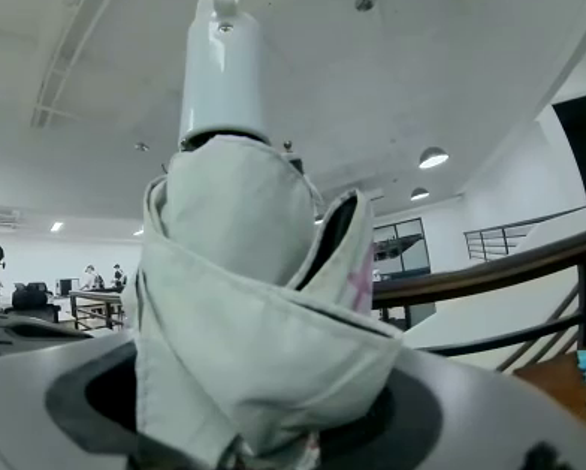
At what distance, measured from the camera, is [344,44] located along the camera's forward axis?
2.321 meters

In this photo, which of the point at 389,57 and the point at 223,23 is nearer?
the point at 223,23

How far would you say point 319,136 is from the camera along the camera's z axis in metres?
4.076

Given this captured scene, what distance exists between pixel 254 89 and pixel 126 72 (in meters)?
3.172

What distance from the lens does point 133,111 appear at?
93.73 inches

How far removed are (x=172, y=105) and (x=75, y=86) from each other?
1.346 metres

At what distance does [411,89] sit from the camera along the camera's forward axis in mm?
3063

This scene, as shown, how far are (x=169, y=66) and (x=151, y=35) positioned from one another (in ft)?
1.562

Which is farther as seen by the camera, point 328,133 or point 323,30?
point 328,133

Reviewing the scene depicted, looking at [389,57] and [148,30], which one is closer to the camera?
[148,30]

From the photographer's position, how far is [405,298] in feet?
2.288

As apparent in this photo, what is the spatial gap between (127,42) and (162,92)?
0.835m

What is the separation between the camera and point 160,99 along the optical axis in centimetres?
239.6

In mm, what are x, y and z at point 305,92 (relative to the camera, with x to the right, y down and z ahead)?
(269, -2095, 3033)

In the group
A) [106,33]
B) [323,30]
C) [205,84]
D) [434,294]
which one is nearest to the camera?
[205,84]

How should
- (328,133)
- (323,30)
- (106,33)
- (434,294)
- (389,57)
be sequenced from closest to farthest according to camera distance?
(434,294)
(106,33)
(323,30)
(389,57)
(328,133)

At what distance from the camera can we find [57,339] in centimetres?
14.0

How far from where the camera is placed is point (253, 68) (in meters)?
0.081

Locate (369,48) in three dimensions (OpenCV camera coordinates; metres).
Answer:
(1.115, -2.321, 2.400)

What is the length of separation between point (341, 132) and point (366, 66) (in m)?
1.403

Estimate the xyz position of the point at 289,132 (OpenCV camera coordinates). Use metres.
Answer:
(-0.015, -1.833, 3.862)

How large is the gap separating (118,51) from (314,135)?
11.058ft

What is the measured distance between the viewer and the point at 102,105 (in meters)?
2.030
